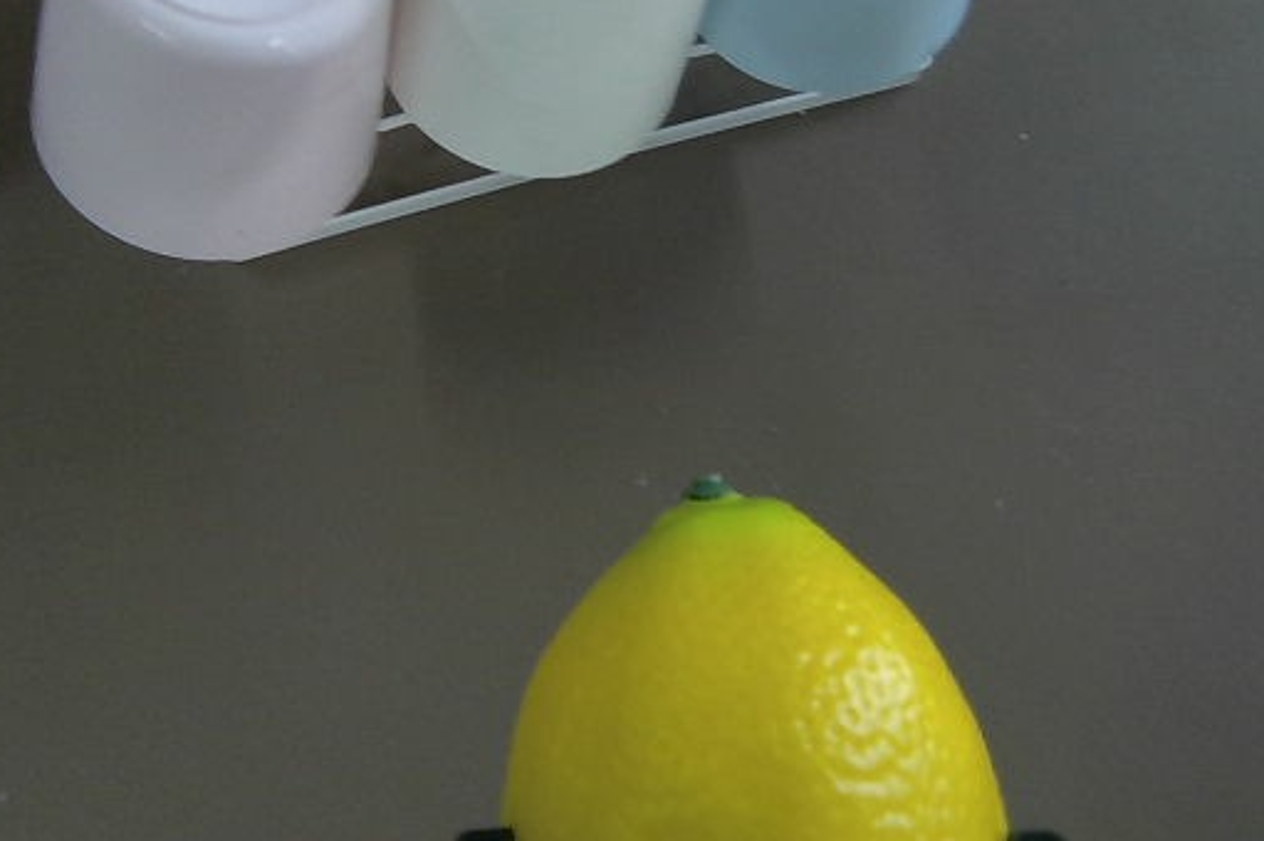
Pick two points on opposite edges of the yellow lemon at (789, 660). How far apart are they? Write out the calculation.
Physical span ≈ 4.8 cm
Edges: (540, 660), (943, 660)
Span in pixels = 943 - 540 = 403 px
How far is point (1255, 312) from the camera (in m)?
0.374
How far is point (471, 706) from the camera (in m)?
0.337
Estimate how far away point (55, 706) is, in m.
0.329
